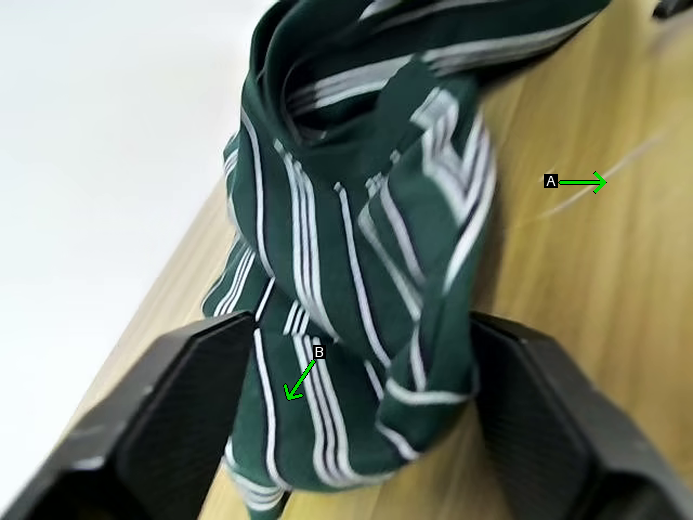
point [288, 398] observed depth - 4.9 inches
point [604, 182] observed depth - 4.2 inches
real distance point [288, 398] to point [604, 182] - 5.2 inches
